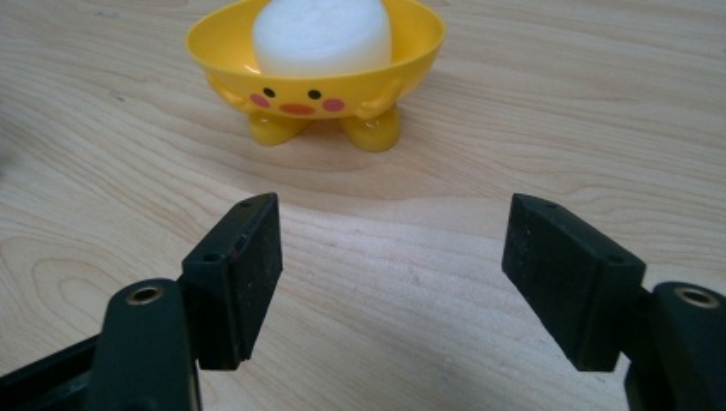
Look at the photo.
Q1. In three-dimensional space, how far apart are the yellow plastic duck-faced bowl located at column 297, row 95 and the spot at pixel column 678, row 209 (cm)?
A1. The distance is about 17.9 cm.

Q2. How far away from the viewer does the spot at pixel column 225, row 345 sit (cm)?
A2. About 7.2 cm from the camera.

Q3. Can you tell me whether the spot at pixel column 574, row 264 or the spot at pixel column 663, row 240 is closer to the camera?
A3. Looks like the spot at pixel column 574, row 264.

Q4. What's the z-distance of the spot at pixel column 678, row 209 from the camera (cm)?
A4. I'd estimate 16.8 cm.

Q5. please estimate depth for the spot at pixel column 166, row 107
Report lengths in cm.
A5. Somewhere near 24.4 cm.

